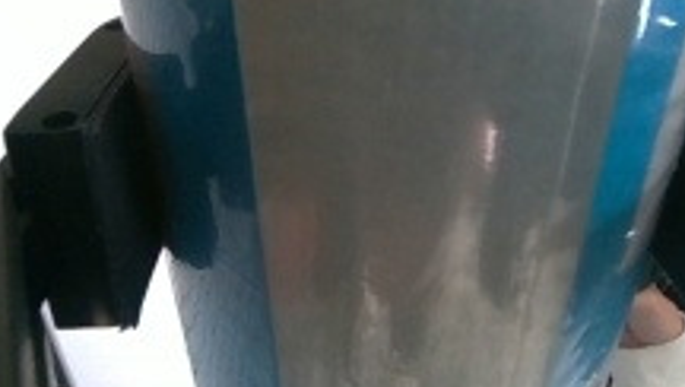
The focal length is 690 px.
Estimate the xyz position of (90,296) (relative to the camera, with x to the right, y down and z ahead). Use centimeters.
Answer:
(-3.0, 1.2, 8.4)

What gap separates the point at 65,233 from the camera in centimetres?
8.0

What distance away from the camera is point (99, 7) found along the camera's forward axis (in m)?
0.426

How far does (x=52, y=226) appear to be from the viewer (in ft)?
0.261

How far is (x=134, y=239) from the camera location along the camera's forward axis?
8.8 cm

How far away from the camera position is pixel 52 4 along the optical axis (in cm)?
39.5

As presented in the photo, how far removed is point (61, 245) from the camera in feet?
0.265

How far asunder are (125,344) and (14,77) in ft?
0.482

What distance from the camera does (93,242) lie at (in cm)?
8.0

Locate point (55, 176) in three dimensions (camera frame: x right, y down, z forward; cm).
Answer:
(-3.2, -0.2, 7.6)

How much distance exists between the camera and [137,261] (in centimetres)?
8.9

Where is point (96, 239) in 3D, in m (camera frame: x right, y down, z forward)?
(-0.028, 0.005, 0.080)

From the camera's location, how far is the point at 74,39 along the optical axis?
395 millimetres
